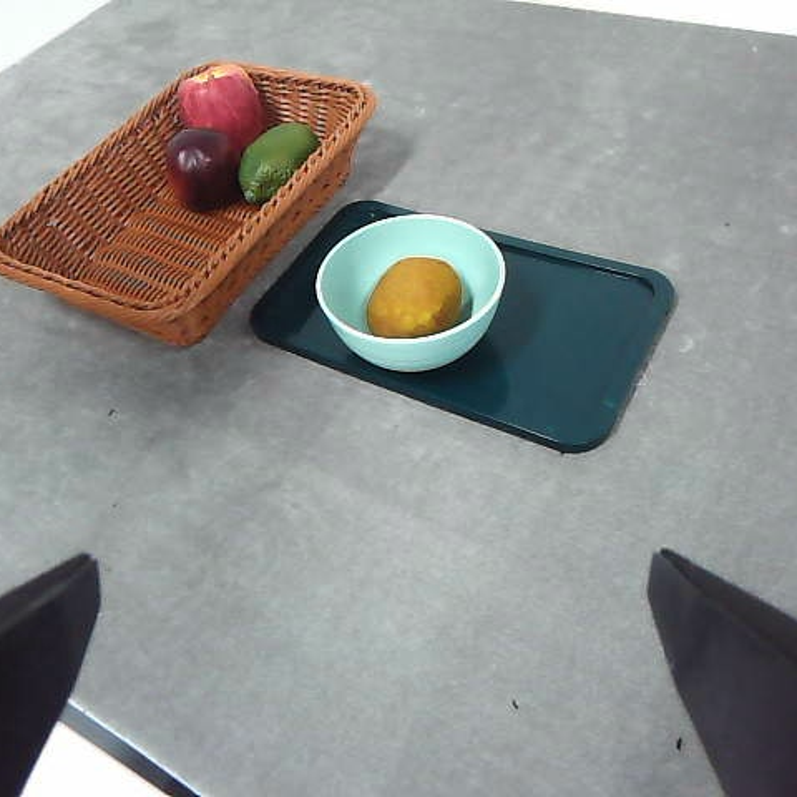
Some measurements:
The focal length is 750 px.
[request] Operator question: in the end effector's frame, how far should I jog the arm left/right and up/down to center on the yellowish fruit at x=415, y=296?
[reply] Right by 0.027 meters / down by 0.041 meters.
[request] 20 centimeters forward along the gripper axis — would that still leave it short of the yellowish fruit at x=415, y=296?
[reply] Yes.
